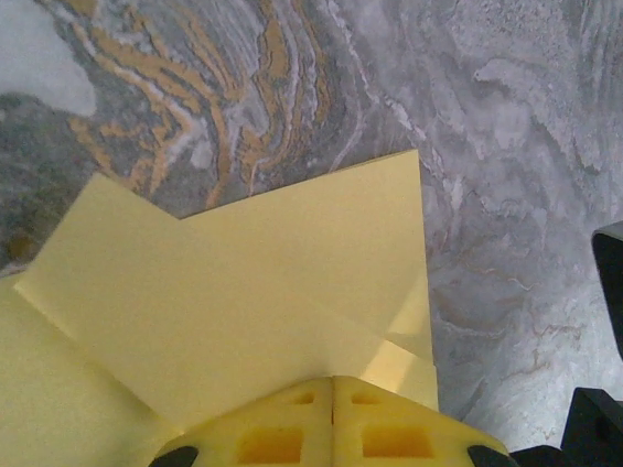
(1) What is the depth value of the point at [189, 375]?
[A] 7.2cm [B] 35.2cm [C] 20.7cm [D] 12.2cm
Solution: [A]
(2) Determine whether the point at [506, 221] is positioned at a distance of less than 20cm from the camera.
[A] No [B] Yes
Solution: [B]
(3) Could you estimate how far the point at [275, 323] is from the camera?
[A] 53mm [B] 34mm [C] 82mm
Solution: [C]
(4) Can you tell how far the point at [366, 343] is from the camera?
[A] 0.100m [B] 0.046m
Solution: [A]
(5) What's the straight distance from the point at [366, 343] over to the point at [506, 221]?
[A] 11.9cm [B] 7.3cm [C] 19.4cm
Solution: [B]
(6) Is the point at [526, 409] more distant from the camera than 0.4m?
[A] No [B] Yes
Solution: [A]
